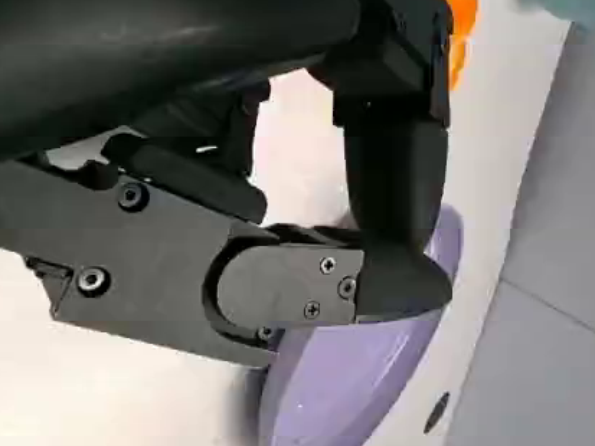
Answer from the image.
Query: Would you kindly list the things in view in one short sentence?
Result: A black and grey robot gripper, a glossy purple dish, a bit of something orange and a bit of something teal are on or near a white surface, with grey tiles beside it.
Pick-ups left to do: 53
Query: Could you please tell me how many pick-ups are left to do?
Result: 53 pick-ups
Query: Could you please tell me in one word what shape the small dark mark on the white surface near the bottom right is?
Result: Oval
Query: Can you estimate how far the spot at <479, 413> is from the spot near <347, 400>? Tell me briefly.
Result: About 34.4 centimetres, straight-line.
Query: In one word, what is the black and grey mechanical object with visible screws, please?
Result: Gripper
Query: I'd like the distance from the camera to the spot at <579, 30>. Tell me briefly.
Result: About 44.8 centimetres from the camera.
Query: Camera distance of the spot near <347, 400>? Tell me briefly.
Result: Somewhere near 38.2 centimetres.
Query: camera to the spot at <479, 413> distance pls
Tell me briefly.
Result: The spot at <479, 413> sits about 65.6 centimetres away.
